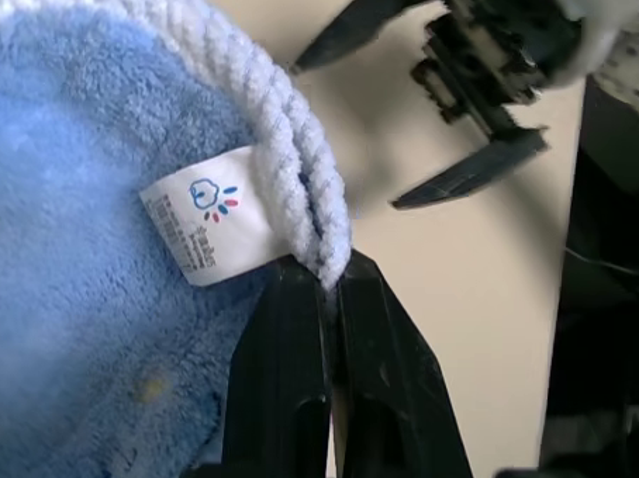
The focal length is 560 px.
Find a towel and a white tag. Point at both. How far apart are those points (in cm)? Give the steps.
Towel: pixel (23, 359), depth ≈ 13.0 cm
White tag: pixel (207, 211), depth ≈ 12.1 cm
Gap across the image ≈ 5.7 cm
Depth gap = 13.0 - 12.1 = 0.9 cm
Distance = sqrt(gap across the image^2 + depth gap^2) = sqrt(5.7^2 + 0.9^2) = 5.8 cm
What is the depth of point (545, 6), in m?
0.235
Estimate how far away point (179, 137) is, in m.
0.131
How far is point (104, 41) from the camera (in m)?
0.124
